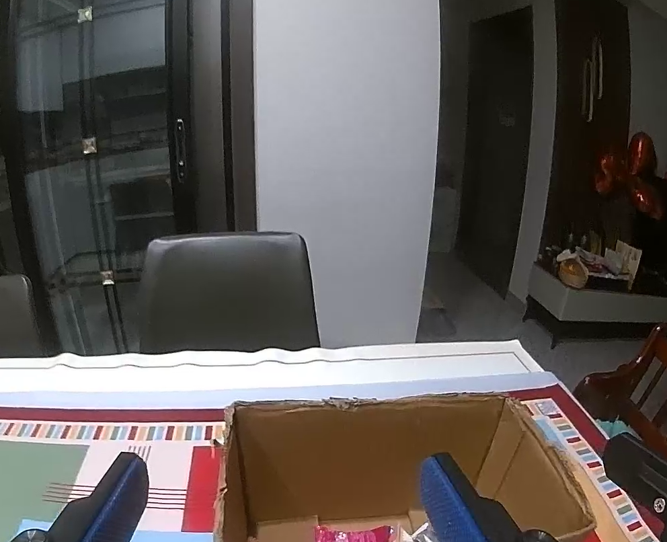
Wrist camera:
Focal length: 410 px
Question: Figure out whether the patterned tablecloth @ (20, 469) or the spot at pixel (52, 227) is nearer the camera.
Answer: It looks like the patterned tablecloth @ (20, 469) is nearer.

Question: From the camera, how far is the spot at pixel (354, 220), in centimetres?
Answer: The camera is 135.3 centimetres from the spot at pixel (354, 220).

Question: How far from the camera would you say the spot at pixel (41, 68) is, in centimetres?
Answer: Somewhere near 107.2 centimetres.

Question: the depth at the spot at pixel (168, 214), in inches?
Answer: It's 53.4 inches away.

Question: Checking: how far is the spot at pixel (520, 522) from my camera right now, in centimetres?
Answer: Looks like 26.0 centimetres.

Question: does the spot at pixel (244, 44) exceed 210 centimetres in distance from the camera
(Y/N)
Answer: N

